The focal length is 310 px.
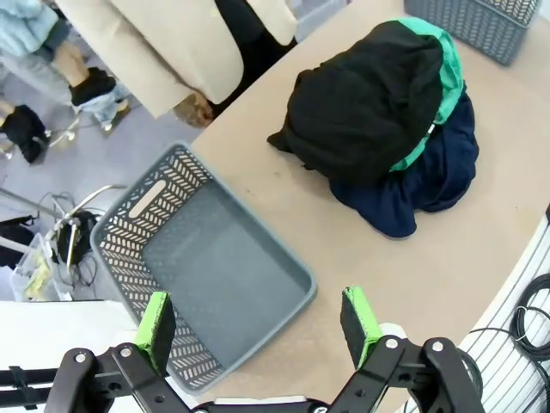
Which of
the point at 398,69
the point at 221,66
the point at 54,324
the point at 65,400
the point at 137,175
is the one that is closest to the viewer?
the point at 65,400

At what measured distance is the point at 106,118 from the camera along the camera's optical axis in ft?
6.217

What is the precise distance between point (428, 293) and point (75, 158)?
2409 millimetres

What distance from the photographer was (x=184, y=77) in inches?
25.53

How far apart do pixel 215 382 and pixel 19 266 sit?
94.38 inches

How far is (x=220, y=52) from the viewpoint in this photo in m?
0.649

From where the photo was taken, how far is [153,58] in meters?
0.579

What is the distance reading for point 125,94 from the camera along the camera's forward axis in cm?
202.8

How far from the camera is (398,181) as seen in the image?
431 millimetres

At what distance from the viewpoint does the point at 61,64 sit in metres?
1.424

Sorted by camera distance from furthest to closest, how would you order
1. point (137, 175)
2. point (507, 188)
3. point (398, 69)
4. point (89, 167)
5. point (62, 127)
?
point (62, 127), point (89, 167), point (137, 175), point (507, 188), point (398, 69)

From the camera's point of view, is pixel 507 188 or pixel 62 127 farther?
pixel 62 127

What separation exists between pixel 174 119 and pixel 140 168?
0.366 metres

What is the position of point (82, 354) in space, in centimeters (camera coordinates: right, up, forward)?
(-6.3, -4.7, 8.0)

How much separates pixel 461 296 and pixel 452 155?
0.210 m

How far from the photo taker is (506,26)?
38.7cm

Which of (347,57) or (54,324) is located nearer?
(347,57)

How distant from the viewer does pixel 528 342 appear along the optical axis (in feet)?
1.396

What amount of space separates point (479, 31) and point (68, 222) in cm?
203.3

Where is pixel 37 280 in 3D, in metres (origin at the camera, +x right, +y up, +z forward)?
(-1.518, -0.460, 1.542)

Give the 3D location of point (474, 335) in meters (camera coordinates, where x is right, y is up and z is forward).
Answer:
(0.384, -0.243, 0.480)

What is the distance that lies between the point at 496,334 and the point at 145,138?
1.972 meters

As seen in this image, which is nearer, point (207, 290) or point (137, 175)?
point (207, 290)
